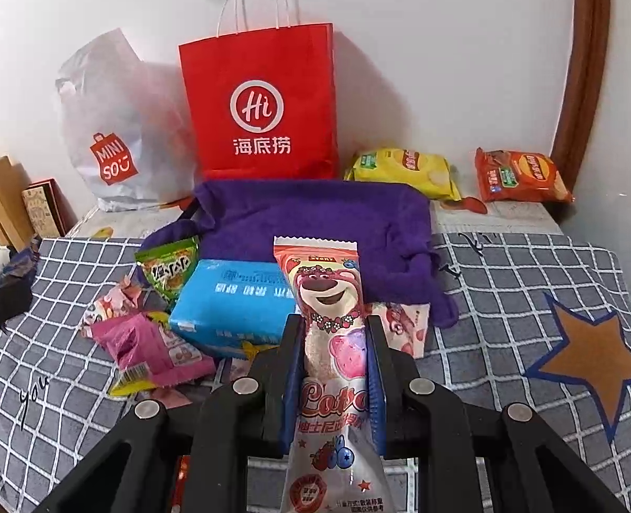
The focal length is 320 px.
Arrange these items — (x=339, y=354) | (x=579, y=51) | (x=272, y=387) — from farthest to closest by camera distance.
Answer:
(x=579, y=51) → (x=339, y=354) → (x=272, y=387)

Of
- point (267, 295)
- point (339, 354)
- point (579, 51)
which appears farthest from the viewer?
point (579, 51)

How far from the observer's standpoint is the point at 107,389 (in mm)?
265

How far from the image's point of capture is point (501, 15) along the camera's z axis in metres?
0.368

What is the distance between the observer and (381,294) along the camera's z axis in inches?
13.06

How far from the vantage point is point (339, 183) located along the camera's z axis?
0.486 m

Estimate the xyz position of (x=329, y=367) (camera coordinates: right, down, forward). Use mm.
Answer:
(4, 36, 101)

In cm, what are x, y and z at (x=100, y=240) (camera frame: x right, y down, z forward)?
(-35.3, -2.1, 44.5)

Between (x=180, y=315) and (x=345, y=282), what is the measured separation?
0.207 m

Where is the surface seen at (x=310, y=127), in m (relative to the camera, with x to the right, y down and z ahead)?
(-0.009, -0.191, 0.454)

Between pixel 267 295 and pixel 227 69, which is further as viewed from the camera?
pixel 227 69

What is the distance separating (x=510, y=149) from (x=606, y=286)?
34.2cm

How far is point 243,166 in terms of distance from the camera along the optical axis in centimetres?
51.2

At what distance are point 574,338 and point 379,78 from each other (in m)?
0.493

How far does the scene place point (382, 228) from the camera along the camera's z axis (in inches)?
17.24

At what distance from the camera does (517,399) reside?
0.231m

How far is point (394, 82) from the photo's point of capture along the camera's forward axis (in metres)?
0.491

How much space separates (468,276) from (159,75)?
62.5cm

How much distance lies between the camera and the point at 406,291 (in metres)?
0.322

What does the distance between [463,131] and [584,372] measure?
46.9 cm

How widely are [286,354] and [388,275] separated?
246 mm

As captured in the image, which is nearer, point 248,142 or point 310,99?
point 310,99
